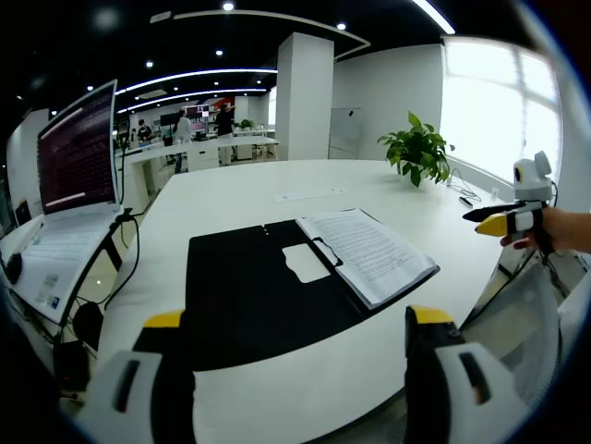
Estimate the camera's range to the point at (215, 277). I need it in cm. ~31.4 cm
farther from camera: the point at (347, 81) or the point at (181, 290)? the point at (347, 81)
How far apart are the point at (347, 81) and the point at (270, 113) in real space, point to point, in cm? ~375.0 cm
